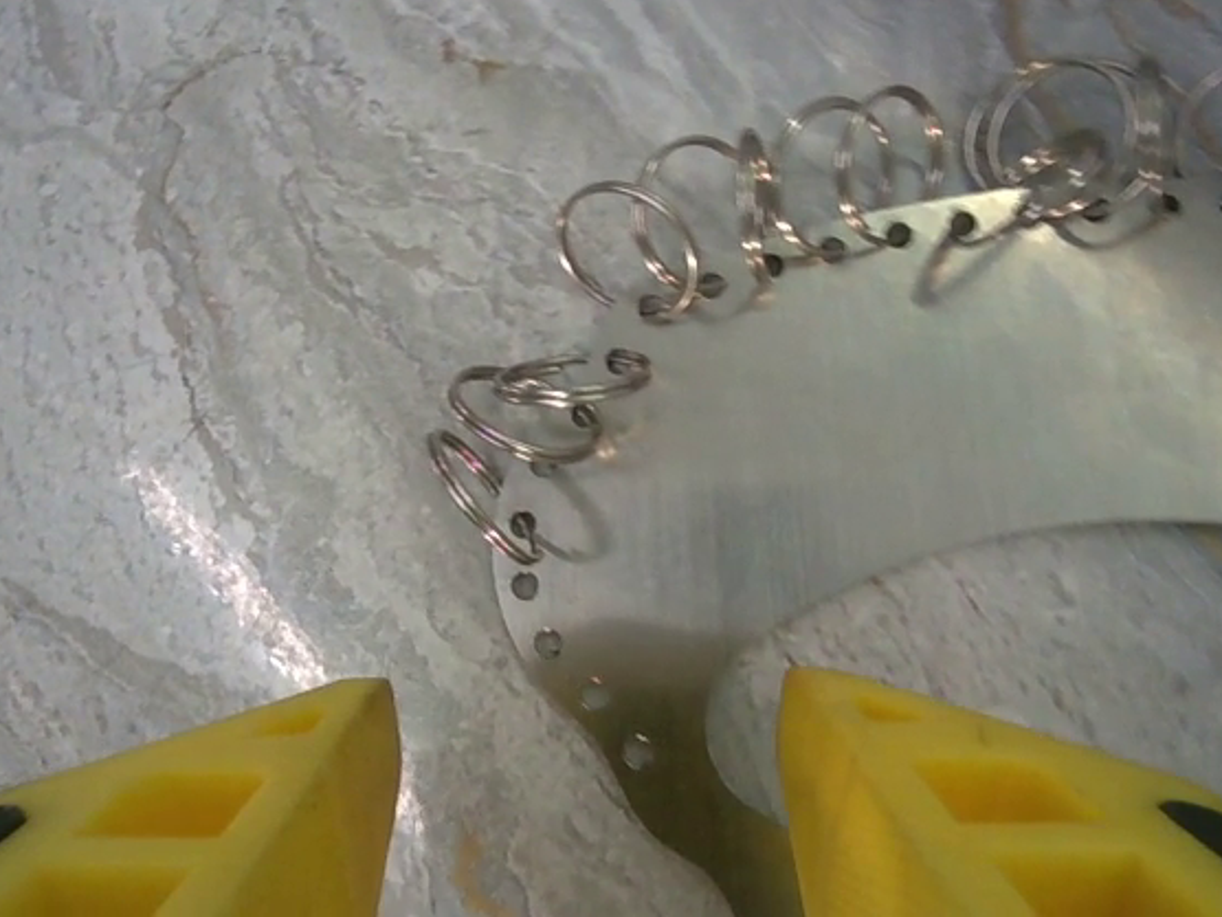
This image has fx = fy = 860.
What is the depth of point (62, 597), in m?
0.138
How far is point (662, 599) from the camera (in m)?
0.126
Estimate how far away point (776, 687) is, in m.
0.122
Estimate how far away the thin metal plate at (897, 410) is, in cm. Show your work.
True size ≈ 12.2 cm
Edges: (575, 714), (1216, 202)
Apparent size = √((1216 - 575)² + (714 - 202)²) = 820 px
Depth = focal length · true size / apparent size = 860 · 12.2 / 820 = 12.8 cm
